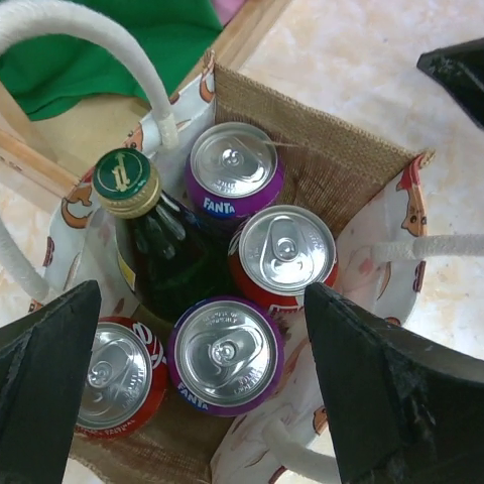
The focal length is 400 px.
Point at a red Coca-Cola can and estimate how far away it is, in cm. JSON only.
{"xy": [282, 249], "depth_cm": 22.5}
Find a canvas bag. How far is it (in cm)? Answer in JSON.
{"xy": [348, 175], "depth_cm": 22.5}
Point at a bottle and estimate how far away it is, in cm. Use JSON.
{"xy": [172, 266], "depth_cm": 22.3}
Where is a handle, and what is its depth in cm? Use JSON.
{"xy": [9, 22], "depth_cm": 10.4}
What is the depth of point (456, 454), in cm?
6.3
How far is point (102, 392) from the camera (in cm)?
20.2
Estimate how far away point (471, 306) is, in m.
0.314
